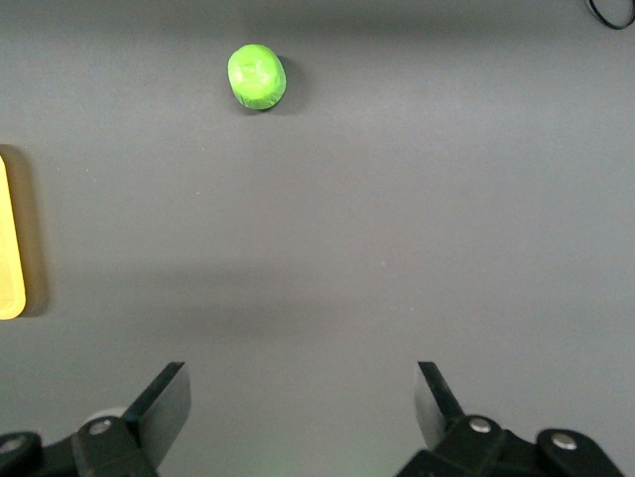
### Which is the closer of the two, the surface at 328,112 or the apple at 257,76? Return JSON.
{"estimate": "apple at 257,76"}

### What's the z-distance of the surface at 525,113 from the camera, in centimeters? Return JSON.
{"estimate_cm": 52.6}

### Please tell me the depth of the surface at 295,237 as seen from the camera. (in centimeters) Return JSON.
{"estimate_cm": 56.7}

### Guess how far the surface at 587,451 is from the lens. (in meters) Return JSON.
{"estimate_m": 0.091}

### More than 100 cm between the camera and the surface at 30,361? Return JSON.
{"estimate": false}

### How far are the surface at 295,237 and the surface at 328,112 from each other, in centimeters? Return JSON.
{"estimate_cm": 18.2}

